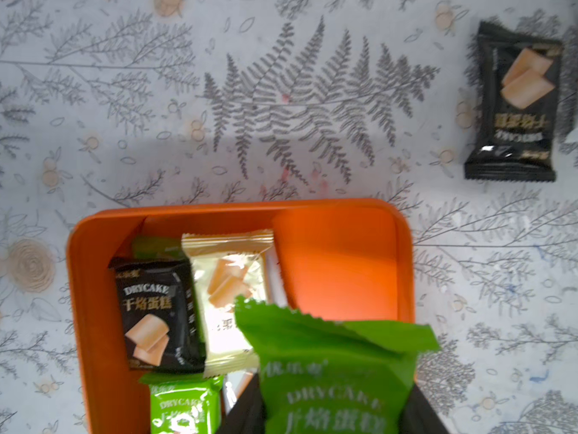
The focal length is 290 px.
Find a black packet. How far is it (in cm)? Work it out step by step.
Position in the image: (512, 152)
Endpoints: (482, 100), (557, 104)
Span in pixels = sqrt((557 - 482)^2 + (104 - 100)^2) = 75 px
Real span: about 4.3 cm
Depth = focal length * real span / span in pixels = 290 * 4.3 / 75 = 16.6 cm
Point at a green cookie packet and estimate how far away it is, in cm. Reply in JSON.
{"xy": [186, 399], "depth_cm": 18.5}
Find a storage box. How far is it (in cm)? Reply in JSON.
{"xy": [341, 241], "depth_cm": 19.6}
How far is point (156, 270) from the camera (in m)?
0.176
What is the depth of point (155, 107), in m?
0.198
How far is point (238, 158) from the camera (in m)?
0.199
